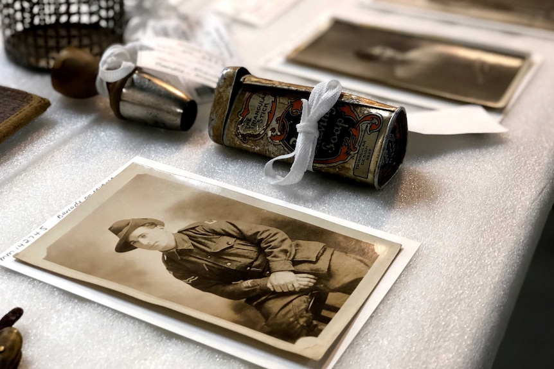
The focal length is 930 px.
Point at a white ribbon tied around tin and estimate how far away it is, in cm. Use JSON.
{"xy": [306, 133], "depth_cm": 40.7}
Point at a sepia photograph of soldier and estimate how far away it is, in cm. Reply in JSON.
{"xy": [219, 259], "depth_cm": 37.3}
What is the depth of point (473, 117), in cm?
47.0
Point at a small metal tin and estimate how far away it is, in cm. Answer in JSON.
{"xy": [340, 130], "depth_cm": 40.7}
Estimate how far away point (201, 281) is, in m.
0.36
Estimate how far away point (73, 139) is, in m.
0.45
